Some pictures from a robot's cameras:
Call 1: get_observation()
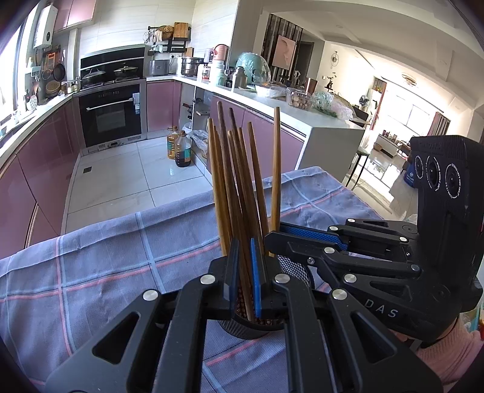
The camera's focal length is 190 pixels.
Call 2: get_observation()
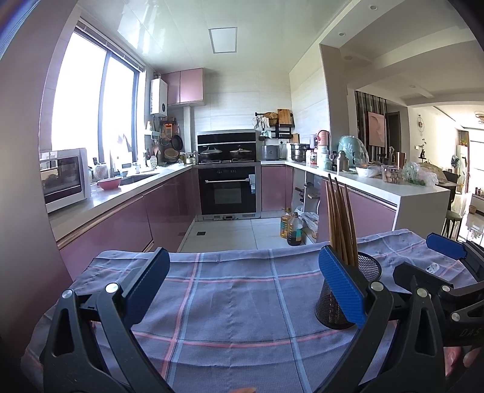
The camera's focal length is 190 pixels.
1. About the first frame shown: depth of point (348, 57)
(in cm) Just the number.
330
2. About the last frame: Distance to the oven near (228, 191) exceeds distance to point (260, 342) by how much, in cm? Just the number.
225
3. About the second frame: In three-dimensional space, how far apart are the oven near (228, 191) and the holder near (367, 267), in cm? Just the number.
226
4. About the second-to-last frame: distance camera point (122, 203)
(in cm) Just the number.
122
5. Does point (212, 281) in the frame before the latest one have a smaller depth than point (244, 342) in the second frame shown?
Yep.
